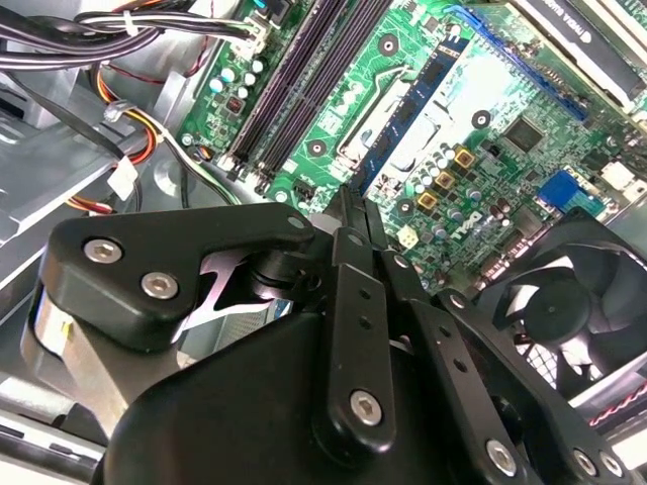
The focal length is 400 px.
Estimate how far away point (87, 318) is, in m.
0.071
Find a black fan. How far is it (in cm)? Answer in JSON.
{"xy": [584, 310], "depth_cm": 19.1}
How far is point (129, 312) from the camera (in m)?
0.068
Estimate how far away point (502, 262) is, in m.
0.304
